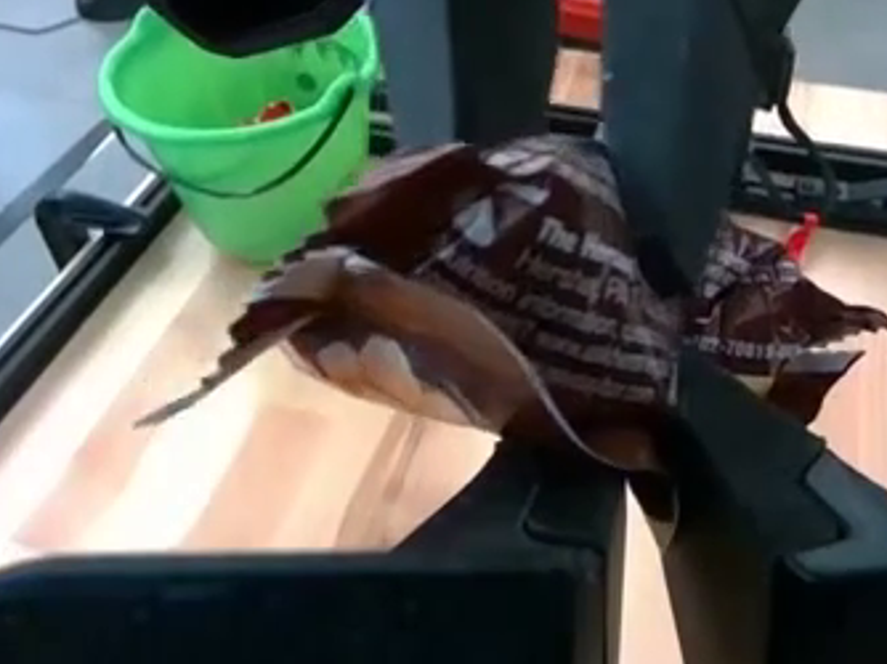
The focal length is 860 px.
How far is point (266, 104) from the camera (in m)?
0.61
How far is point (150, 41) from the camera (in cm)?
54.3
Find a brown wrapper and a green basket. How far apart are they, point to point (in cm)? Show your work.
Brown wrapper: pixel (423, 274), depth ≈ 8.0 cm
Green basket: pixel (250, 173), depth ≈ 49.2 cm
Gap in the image plane ≈ 16.7 cm
Depth gap = 49.2 - 8.0 = 41.2 cm
Distance = sqrt(gap in the image plane^2 + depth gap^2) = sqrt(16.7^2 + 41.2^2) = 44.5 cm
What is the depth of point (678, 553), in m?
0.09
